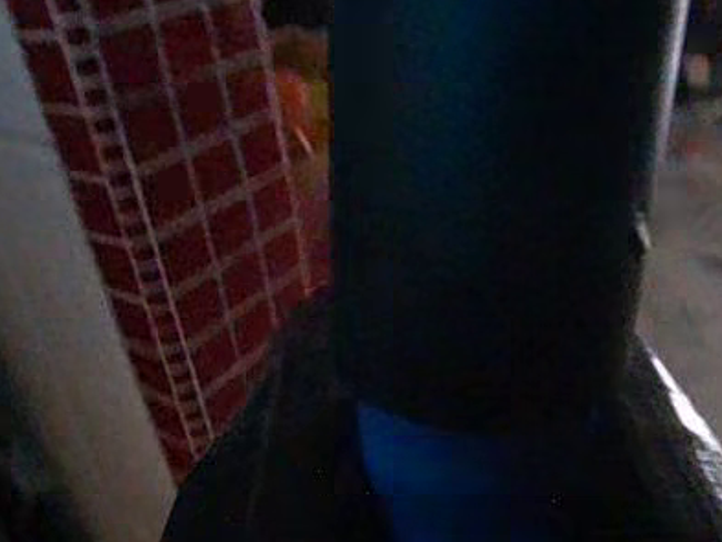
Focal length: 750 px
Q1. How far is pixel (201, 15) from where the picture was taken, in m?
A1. 0.578 metres

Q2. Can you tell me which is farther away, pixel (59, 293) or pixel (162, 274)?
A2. Pixel (59, 293)

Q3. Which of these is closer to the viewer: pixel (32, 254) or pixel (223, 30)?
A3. Pixel (223, 30)

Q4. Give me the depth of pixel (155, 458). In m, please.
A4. 0.736 metres

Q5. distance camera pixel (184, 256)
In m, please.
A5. 0.603 metres

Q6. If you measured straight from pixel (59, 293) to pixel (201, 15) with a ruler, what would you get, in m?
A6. 0.295 metres

